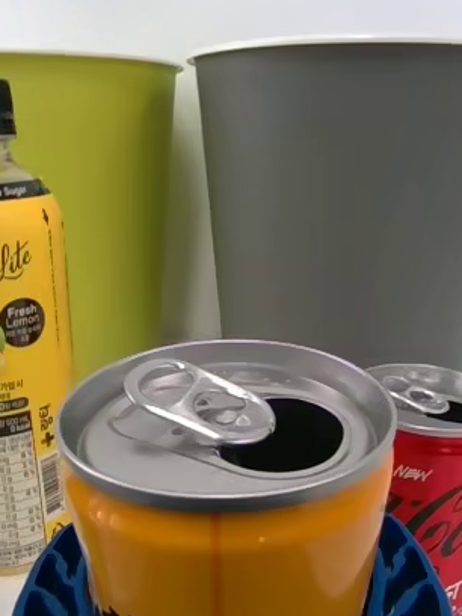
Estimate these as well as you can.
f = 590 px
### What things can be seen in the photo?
There is an opened orange can, a red can, a yellow bottle, a green bin, a gray bin and part of a blue gripper.

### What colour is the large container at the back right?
Dark gray

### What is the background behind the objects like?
The objects are in front of a plain white wall.

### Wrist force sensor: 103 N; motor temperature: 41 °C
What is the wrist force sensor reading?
The wrist force sensor reads 103 N.

### What is the distance between the camera and the orange can at (227, 530), in inches? Tell me briefly.
Close to 3.4 inches.

### Please report the distance between the lens and the red can at (443, 492). Use inches. Answer in a sentence.
That's 7.3 inches.

